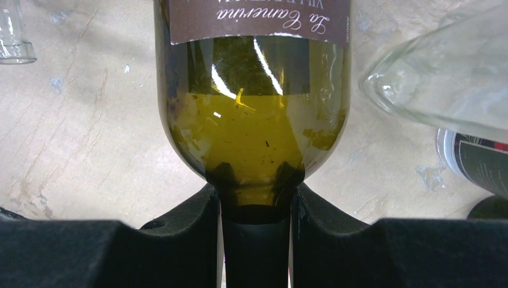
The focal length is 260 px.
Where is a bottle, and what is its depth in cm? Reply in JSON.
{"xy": [254, 56], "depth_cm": 7.0}
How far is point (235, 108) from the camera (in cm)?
7.4
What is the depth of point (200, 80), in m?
0.075
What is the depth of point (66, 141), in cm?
29.9
